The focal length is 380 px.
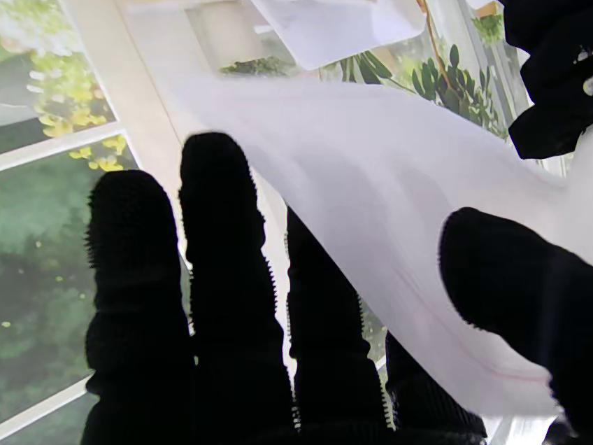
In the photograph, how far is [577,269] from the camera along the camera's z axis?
0.062 metres

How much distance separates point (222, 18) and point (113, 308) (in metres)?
0.425

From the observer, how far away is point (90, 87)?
14.40 inches

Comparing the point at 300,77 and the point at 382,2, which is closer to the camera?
the point at 300,77

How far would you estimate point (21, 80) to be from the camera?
0.341m

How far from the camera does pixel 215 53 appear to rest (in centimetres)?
42.3

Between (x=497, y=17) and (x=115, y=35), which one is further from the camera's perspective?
(x=497, y=17)

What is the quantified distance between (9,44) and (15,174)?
0.111 m

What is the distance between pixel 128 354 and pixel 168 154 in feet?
1.138

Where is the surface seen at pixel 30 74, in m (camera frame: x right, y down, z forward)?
(-0.234, -0.130, 0.344)

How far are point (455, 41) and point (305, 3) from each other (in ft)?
1.078

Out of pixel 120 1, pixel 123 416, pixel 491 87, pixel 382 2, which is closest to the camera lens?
pixel 123 416

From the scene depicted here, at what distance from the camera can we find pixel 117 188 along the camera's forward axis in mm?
87

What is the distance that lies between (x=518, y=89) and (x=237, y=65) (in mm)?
659

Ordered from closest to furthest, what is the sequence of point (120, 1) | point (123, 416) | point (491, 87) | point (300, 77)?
point (123, 416) < point (120, 1) < point (300, 77) < point (491, 87)

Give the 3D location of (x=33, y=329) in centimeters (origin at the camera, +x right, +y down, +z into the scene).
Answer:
(-24.3, 9.9, 35.9)

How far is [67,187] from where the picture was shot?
361 millimetres

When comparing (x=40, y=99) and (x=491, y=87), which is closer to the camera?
(x=40, y=99)

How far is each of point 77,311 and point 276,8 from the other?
40.2 centimetres

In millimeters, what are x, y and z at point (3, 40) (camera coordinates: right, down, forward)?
(-251, -156, 334)

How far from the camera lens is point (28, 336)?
0.357 meters

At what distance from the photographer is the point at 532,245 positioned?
69 millimetres

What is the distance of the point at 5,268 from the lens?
345mm
